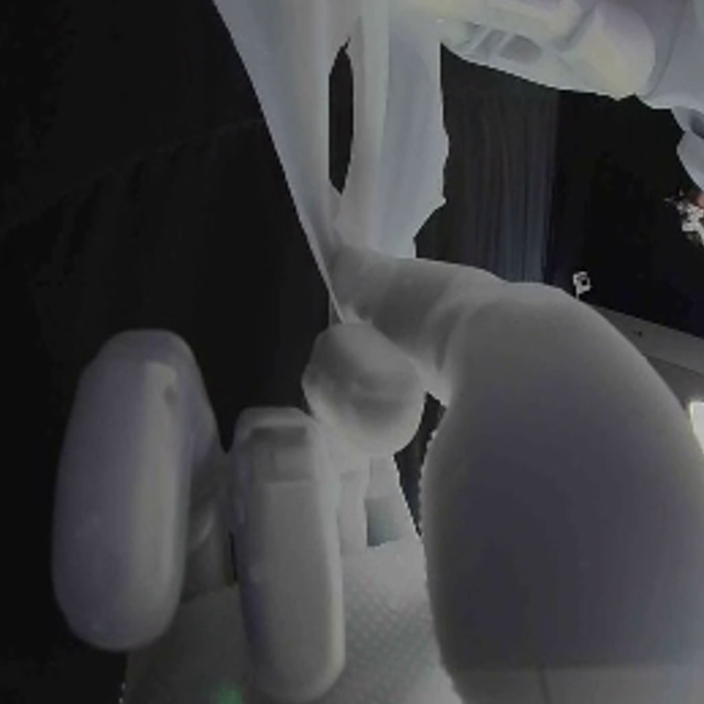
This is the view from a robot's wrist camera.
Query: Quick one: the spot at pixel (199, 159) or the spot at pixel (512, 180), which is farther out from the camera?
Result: The spot at pixel (512, 180) is the more distant one.
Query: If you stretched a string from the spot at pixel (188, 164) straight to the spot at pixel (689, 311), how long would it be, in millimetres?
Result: About 3162mm apart.
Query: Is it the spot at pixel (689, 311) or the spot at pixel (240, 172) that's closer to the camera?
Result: The spot at pixel (240, 172) sits closer.
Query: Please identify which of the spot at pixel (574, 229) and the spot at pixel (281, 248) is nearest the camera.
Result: I'd say the spot at pixel (281, 248).
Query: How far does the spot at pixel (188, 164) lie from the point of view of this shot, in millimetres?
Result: Depth: 486mm.
